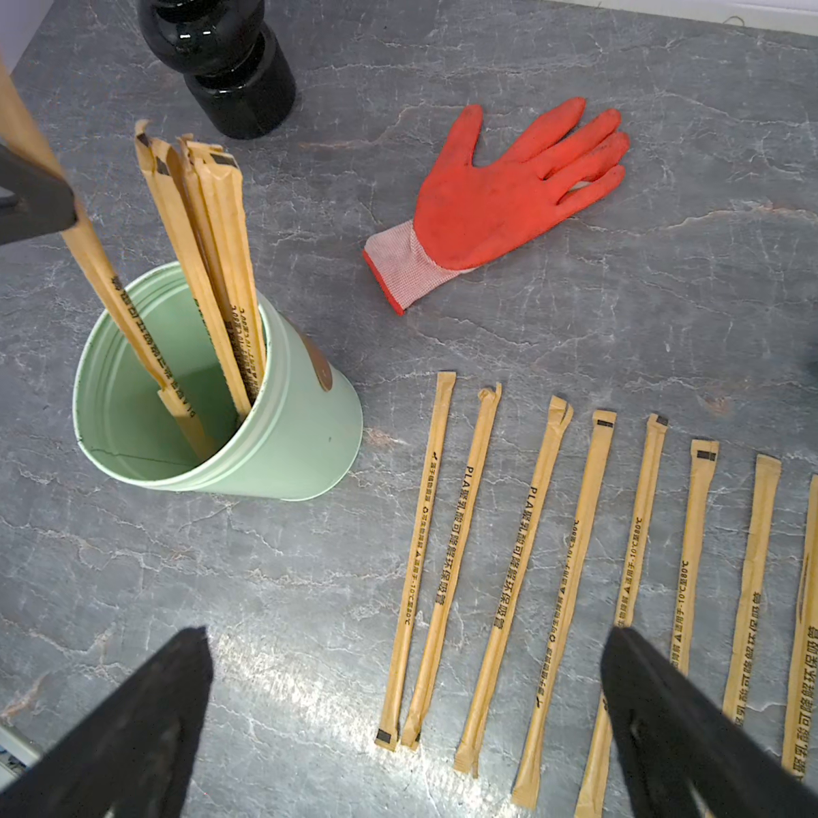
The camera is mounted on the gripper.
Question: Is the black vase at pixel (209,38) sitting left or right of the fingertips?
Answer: Left

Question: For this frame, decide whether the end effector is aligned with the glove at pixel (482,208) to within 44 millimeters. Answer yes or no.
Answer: No

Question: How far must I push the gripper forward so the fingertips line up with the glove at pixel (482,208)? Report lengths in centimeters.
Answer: 32.9 centimeters

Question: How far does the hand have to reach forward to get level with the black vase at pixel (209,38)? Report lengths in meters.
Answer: 0.359 meters

